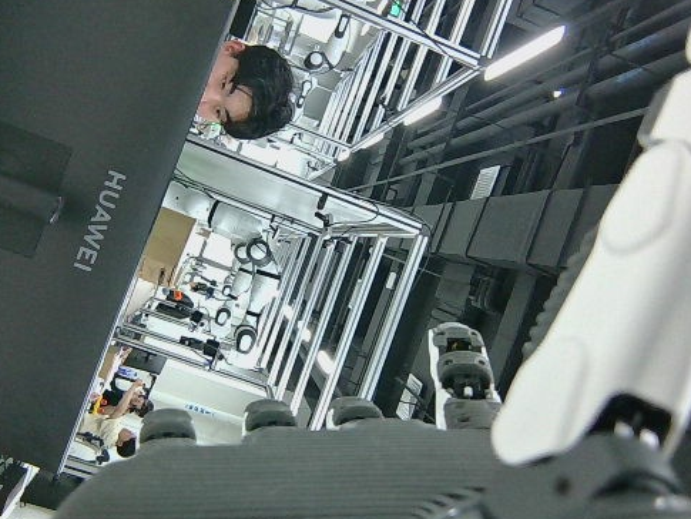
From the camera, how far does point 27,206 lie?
1.952ft

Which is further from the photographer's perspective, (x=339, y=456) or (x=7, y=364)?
(x=7, y=364)

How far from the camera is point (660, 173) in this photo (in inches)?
3.29

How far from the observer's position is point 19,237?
0.654 meters

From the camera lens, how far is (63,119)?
2.156ft

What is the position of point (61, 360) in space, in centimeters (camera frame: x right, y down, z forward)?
(-29.1, 10.3, 66.5)

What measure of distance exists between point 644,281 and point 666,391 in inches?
0.50

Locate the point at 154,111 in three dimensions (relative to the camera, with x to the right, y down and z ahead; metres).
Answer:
(-0.195, -0.151, 0.667)

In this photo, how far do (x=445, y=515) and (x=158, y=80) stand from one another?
25.89 inches

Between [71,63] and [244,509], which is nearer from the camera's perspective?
[244,509]

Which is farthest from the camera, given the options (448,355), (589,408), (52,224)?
(52,224)

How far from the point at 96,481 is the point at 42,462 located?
2.212 feet

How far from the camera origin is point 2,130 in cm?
65.2

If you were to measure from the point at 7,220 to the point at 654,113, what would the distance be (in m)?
0.681

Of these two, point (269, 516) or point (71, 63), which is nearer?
point (269, 516)

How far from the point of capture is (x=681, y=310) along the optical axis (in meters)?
0.078

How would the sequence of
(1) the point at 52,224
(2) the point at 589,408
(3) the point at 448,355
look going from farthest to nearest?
(1) the point at 52,224 → (3) the point at 448,355 → (2) the point at 589,408

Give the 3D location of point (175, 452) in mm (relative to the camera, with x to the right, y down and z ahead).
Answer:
(-24, 28, 93)

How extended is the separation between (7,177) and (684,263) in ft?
2.057

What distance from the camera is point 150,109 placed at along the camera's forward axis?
66.7 centimetres

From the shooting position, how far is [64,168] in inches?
25.88

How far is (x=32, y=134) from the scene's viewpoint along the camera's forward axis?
25.77 inches
